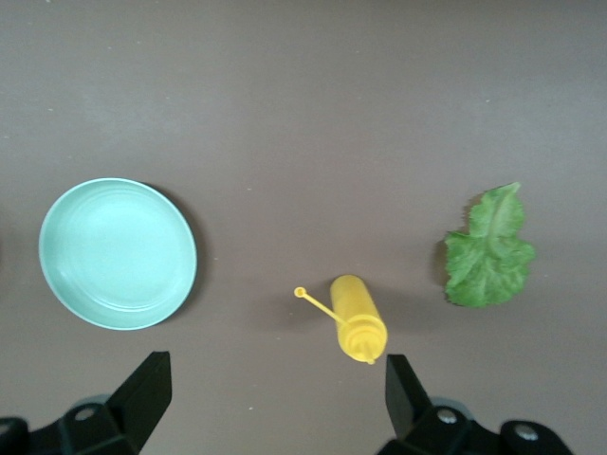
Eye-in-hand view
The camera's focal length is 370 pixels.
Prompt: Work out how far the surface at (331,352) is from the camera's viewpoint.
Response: Looks like 20.0 in.

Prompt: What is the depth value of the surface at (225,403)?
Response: Its depth is about 20.6 in.

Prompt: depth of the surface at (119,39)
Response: The depth is 17.4 in.

